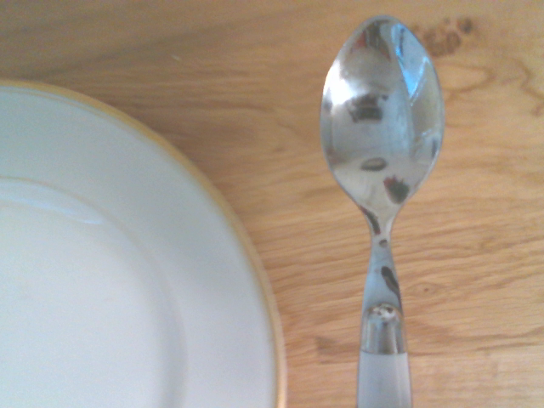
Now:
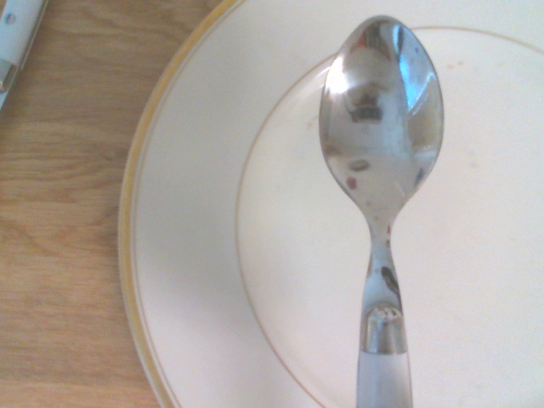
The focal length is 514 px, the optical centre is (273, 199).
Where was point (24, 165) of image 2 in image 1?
out of view
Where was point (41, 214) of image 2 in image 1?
out of view
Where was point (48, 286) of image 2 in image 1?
out of view
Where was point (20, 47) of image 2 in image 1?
out of view
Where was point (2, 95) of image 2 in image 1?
out of view
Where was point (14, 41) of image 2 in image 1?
out of view
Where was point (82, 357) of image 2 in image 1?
out of view
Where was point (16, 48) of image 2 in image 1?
out of view
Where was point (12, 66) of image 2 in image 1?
out of view
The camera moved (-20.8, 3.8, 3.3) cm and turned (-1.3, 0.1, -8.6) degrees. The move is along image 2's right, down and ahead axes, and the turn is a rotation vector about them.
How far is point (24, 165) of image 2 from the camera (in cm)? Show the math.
Same point in image 1: out of view, so can't triangulate
Depth by eye ≈ 21.5 cm
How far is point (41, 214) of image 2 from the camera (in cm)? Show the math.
Same point in image 1: out of view, so can't triangulate
Depth by eye ≈ 21.2 cm
